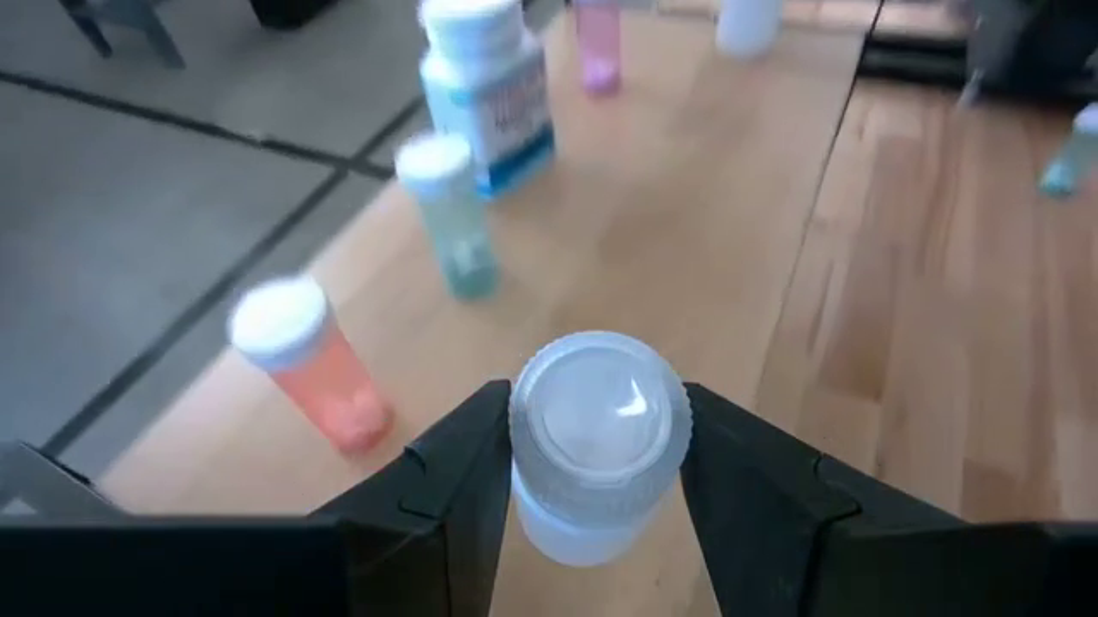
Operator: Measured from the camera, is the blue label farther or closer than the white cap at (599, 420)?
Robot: farther
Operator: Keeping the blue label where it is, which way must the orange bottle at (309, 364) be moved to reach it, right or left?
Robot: right
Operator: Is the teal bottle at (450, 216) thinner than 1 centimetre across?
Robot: no
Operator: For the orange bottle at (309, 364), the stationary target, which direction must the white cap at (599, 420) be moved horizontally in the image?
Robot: left
